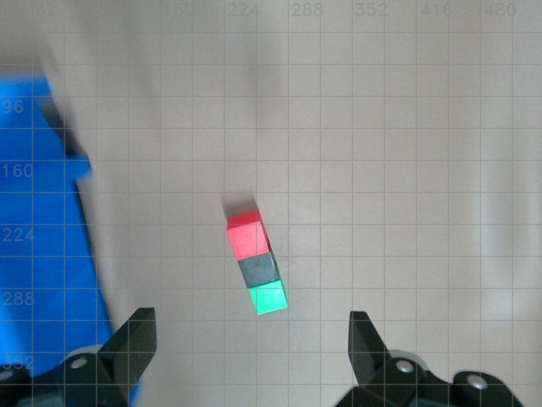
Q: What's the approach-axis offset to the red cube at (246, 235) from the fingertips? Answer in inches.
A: Around 6.6 inches forward.
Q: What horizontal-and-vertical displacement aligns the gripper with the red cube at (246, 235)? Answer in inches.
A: 0.7 inches to the left and 0.8 inches up, then it's aligned.
